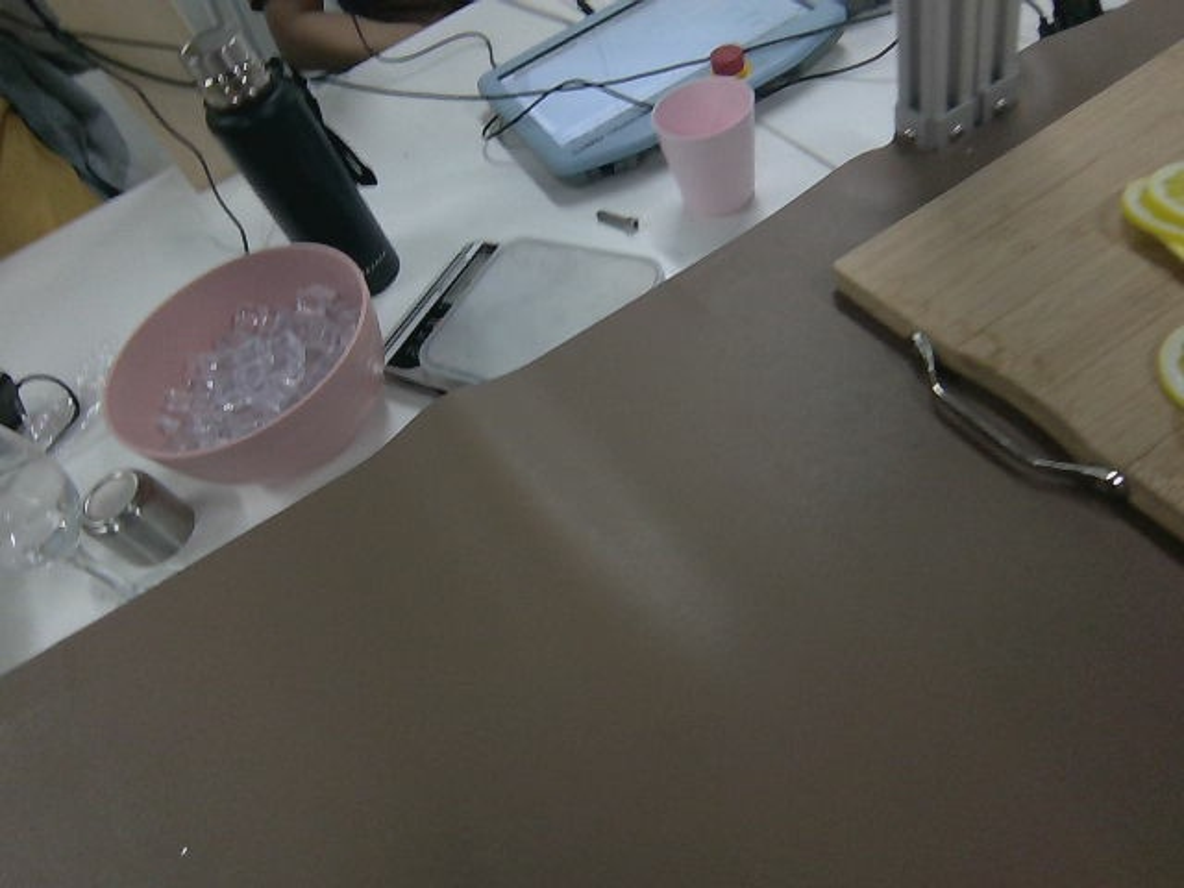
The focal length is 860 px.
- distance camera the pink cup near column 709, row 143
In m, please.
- roughly 0.558 m
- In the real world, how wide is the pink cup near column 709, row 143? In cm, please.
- roughly 6.2 cm
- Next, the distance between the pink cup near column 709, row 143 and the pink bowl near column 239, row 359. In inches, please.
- roughly 13.5 in
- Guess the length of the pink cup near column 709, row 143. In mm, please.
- roughly 98 mm
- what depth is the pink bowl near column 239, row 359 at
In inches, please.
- roughly 22.7 in
